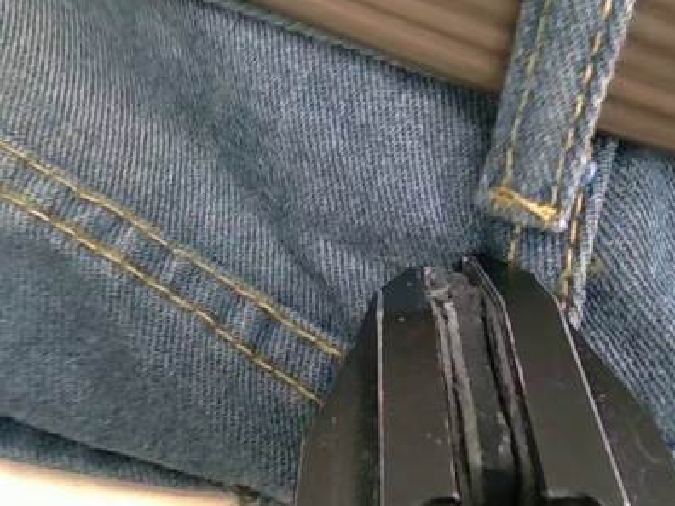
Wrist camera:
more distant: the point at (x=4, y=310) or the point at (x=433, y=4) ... The point at (x=4, y=310).
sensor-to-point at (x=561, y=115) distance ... 7.9cm.
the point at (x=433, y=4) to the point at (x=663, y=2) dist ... 2.9cm.
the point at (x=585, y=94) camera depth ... 7.8cm.
